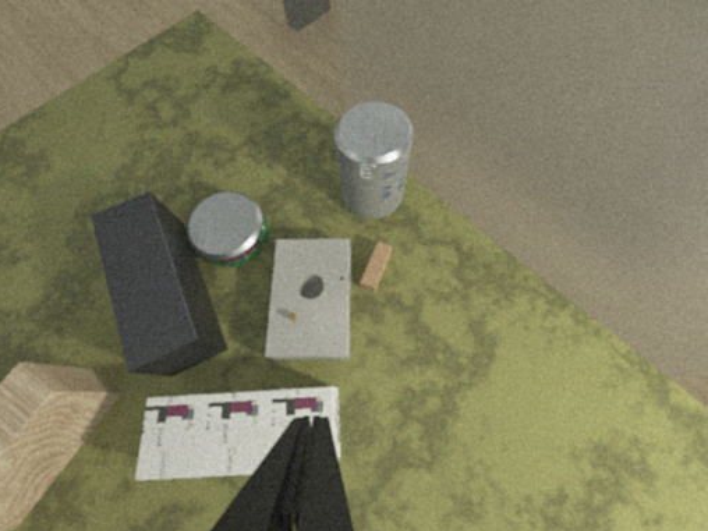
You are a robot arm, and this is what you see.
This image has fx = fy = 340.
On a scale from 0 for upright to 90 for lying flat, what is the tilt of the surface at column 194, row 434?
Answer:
90°.
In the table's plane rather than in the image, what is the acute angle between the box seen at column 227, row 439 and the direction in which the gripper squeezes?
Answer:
2°.
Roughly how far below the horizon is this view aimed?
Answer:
69°.
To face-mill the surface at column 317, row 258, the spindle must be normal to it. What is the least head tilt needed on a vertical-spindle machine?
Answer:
0°.
